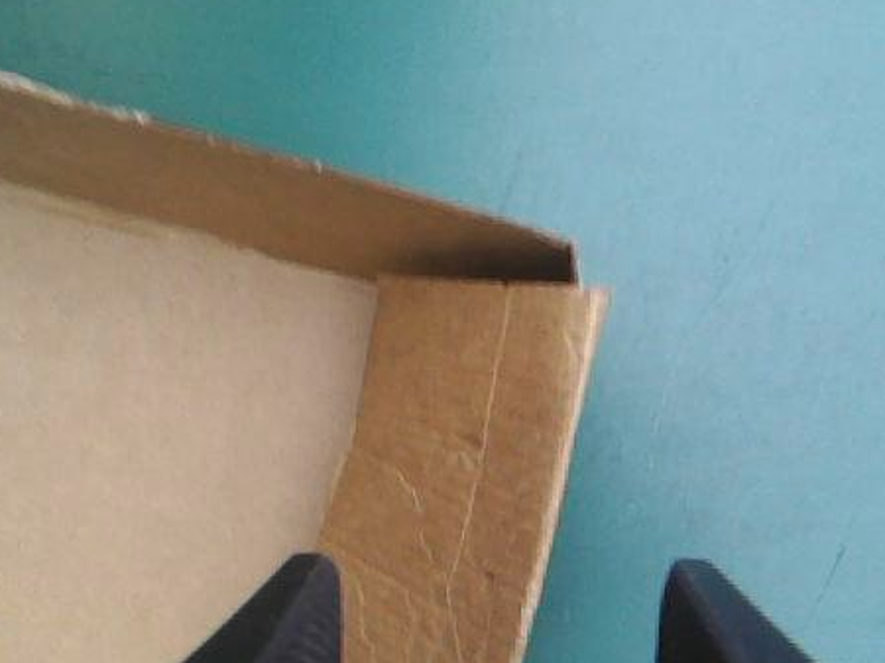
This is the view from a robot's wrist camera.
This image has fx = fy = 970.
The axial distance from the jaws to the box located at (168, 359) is 20.8 cm.
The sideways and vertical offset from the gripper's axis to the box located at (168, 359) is 11.1 cm left and 4.0 cm down.
